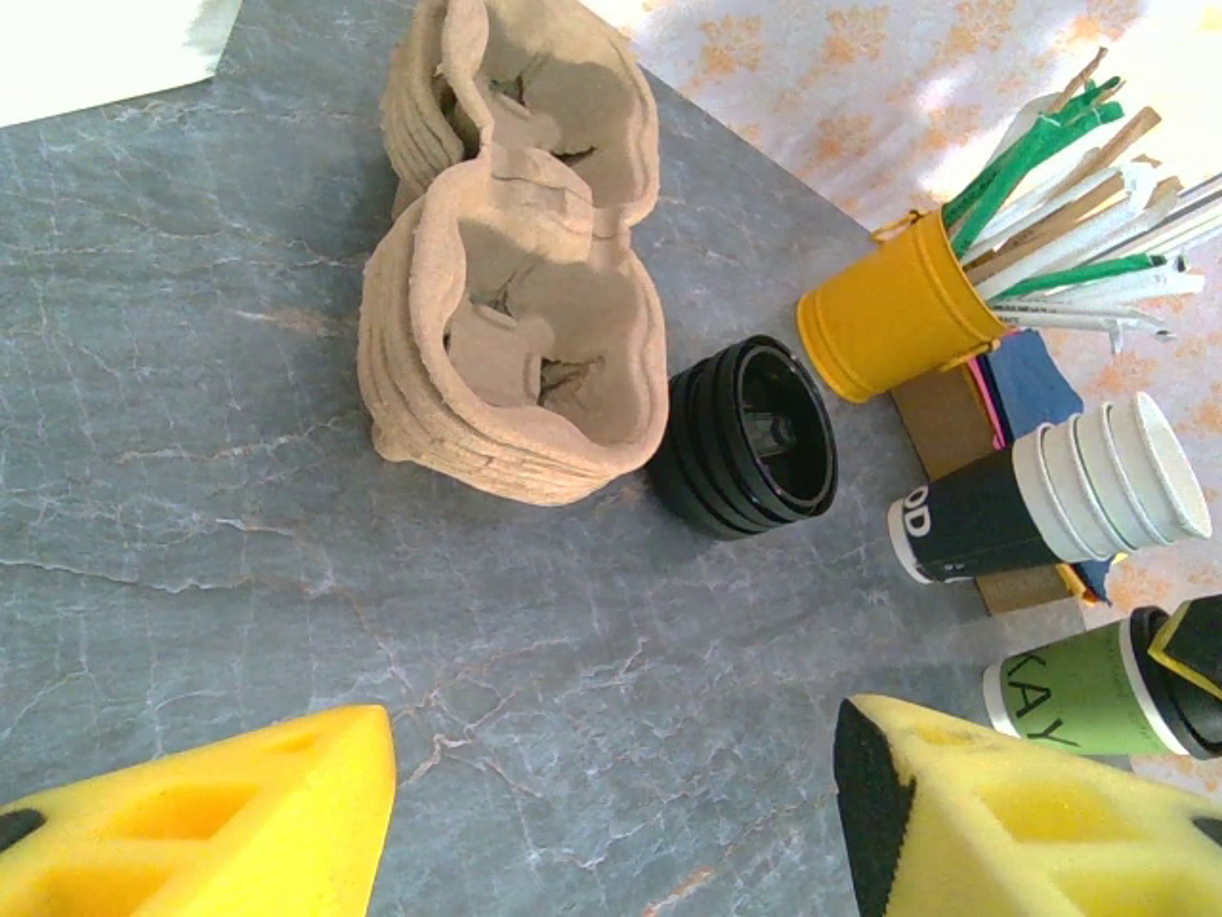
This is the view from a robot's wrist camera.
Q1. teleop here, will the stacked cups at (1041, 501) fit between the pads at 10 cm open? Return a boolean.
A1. true

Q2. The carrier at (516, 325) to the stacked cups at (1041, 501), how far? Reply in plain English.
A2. Just about 32.6 cm.

